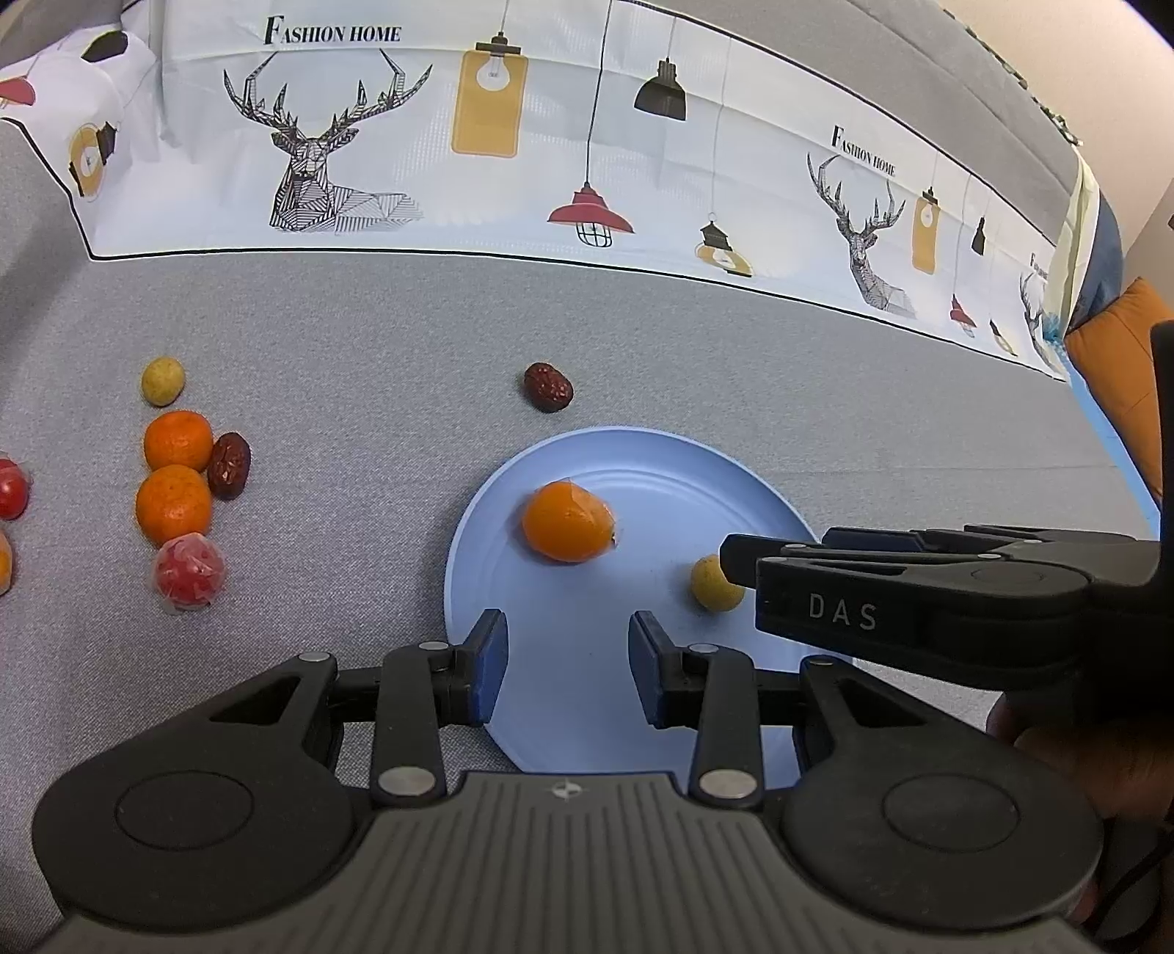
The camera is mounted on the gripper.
The camera sees the yellow fruit seen at column 711, row 588 at a depth of 24.7 cm.
The width of the orange seen at column 569, row 525 is 4.0 cm.
The 3D distance between the orange seen at column 569, row 525 and the plate seen at column 569, row 713 comes to 8.0 cm.
